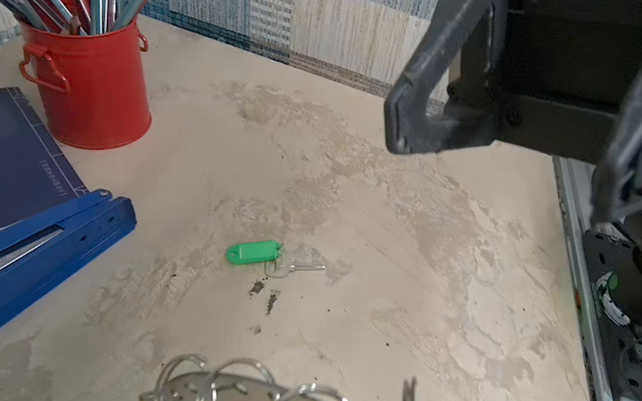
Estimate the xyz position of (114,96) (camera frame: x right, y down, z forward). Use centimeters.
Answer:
(-19.2, -9.4, 47.4)

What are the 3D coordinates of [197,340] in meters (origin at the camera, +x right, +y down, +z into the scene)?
(-0.090, 0.101, 0.366)

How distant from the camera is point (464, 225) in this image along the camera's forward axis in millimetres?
488

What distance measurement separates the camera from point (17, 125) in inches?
19.46

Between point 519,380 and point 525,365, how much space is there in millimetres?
18

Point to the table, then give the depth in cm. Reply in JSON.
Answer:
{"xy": [413, 261], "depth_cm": 44.5}

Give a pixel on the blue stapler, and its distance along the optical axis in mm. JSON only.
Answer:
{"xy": [2, 274], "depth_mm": 359}

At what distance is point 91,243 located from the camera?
0.41 metres

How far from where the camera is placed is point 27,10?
395mm

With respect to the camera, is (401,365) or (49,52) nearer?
(401,365)

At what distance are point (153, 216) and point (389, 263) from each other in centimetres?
22.3

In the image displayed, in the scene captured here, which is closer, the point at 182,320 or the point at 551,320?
the point at 182,320

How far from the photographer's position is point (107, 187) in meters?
0.47

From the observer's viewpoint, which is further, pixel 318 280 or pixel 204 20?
pixel 204 20

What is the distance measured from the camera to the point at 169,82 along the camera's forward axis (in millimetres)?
599

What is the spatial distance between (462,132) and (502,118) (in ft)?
0.10

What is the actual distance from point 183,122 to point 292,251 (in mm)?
212

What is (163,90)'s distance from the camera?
1.922ft

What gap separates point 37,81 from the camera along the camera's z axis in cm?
45.3
